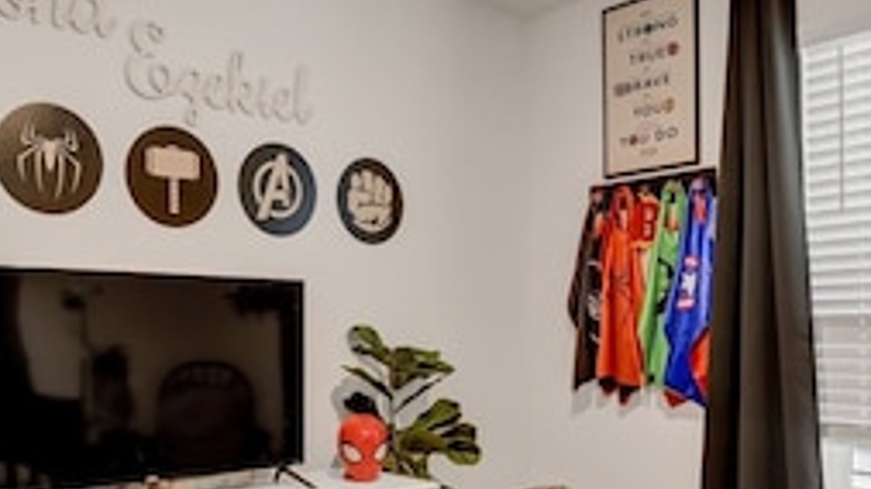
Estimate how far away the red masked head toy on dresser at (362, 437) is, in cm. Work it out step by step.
Edge pixels: (369, 396), (354, 482)
Actual span ≈ 26.6 cm
Span in pixels = √((369 − 354)² + (482 − 396)²) = 87 px
Focal length ≈ 930 px
Depth = focal length × actual span ÷ span in pixels = 930 × 26.6 ÷ 87 = 284.3 cm
